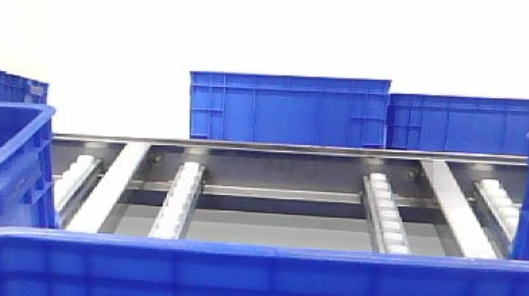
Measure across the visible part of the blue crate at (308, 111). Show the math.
Actual span: about 38.1 cm
Opposite edges: (191, 105), (385, 114)
Span in the image = sqrt((385 - 191)^2 + (114 - 105)^2) = 194 px
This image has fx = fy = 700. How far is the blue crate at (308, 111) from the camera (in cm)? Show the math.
Depth = focal length * actual span / span in the image = 700 * 38.1 / 194 = 137.5 cm
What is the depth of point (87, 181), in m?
1.048
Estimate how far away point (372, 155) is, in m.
1.063
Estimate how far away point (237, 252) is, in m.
0.474
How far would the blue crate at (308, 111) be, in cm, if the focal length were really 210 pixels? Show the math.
Depth = focal length * actual span / span in the image = 210 * 38.1 / 194 = 41.2 cm
